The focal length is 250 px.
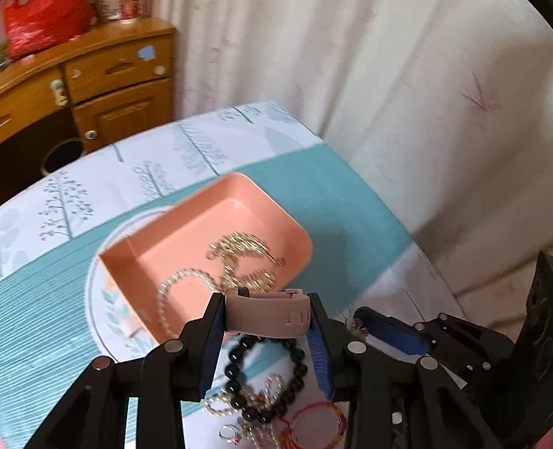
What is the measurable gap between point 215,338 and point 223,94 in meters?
0.54

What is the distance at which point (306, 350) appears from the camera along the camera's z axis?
230mm

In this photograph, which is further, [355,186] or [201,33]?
[201,33]

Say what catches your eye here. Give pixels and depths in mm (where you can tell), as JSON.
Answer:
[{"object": "pearl bracelet", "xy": [178, 283]}, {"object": "gold necklace", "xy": [242, 247]}, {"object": "black bead bracelet", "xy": [263, 375]}, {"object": "red cord bracelet", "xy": [316, 427]}, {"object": "pink tray", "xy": [191, 242], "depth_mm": 257}, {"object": "pink watch strap", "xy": [269, 315], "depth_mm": 109}]

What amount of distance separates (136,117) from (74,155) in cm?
42.7

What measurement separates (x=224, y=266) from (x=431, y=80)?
335 mm

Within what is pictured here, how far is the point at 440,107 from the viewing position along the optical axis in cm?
23.4

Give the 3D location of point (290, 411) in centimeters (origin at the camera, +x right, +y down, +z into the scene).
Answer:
(1.7, 18.1, 19.0)

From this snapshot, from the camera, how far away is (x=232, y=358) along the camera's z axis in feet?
0.65

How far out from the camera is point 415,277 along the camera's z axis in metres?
0.32

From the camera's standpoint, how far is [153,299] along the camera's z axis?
212 millimetres

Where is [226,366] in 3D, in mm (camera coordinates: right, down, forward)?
(-43, 126, 192)

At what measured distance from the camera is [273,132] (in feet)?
1.32

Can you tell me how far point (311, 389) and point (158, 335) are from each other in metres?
0.16

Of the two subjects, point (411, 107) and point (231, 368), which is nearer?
point (231, 368)

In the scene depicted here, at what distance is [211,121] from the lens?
380 mm

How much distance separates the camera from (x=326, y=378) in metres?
0.07
